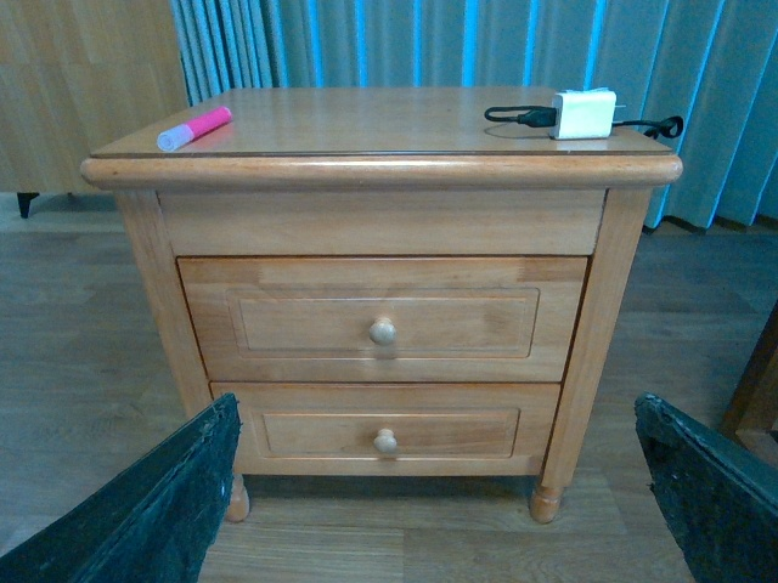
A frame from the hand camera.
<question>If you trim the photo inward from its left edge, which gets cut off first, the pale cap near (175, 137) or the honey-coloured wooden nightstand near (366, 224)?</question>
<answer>the pale cap</answer>
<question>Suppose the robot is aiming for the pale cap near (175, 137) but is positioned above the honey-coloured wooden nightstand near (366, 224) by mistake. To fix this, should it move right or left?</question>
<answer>left</answer>
